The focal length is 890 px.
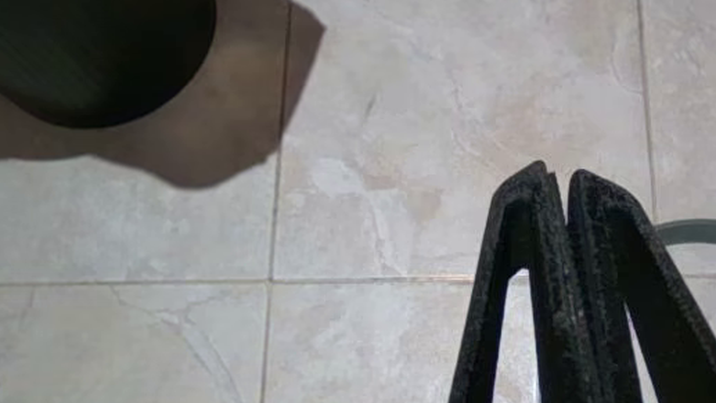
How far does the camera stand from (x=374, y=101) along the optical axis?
0.738 m

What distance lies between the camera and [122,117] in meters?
0.759

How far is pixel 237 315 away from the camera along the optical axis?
27.33 inches

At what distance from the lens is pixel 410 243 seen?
0.693 m

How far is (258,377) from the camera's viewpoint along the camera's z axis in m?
0.675

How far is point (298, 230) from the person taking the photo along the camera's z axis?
71.0 cm

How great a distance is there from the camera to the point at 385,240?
697mm

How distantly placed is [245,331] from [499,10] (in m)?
0.333

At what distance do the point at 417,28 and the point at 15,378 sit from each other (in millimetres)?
414

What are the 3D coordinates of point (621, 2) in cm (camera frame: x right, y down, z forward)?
(22.1, -16.9, 73.2)

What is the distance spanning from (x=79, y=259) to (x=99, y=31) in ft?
0.609

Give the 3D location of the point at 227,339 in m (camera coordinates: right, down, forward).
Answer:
(-0.096, 0.104, 0.689)

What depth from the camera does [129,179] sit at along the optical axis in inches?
29.53

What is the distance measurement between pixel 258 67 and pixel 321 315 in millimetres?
220

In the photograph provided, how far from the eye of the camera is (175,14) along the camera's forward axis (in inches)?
27.97

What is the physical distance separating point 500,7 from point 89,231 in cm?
37.8

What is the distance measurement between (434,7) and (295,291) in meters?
0.266

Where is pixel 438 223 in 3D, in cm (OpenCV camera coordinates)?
(6.3, 1.7, 69.4)
